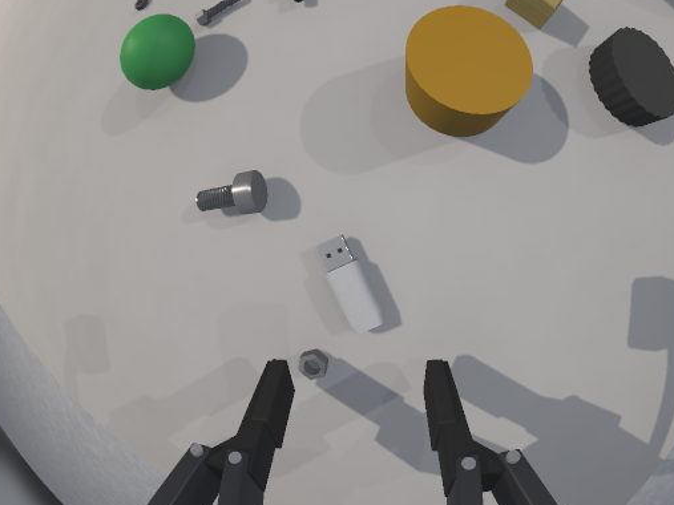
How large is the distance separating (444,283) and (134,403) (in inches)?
9.24

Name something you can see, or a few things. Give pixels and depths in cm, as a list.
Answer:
- cap (634, 79): 7.9 cm
- plug (351, 286): 13.0 cm
- bolt (243, 194): 12.6 cm
- ball (157, 52): 11.3 cm
- cylinder (464, 69): 8.9 cm
- nut (310, 370): 14.7 cm

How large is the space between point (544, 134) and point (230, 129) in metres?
0.151

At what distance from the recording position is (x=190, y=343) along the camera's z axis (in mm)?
165

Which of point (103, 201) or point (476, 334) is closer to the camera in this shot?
point (476, 334)

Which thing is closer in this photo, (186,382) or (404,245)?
(404,245)

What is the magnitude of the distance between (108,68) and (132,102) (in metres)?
0.054

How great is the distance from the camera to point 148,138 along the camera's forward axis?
0.513ft

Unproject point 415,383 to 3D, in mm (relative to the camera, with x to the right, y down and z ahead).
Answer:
(37, 64, 140)

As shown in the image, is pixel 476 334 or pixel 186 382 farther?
pixel 186 382

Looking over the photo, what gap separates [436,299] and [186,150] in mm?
148

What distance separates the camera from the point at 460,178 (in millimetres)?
125

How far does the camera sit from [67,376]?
211 mm

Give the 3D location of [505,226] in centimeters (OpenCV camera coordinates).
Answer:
(7.4, -1.2, 12.3)

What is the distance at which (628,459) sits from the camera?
4.56 inches

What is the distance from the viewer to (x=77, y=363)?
20.1 centimetres

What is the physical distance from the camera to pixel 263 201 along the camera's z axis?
13.8 centimetres

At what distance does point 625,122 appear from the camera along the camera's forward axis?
10.1 centimetres
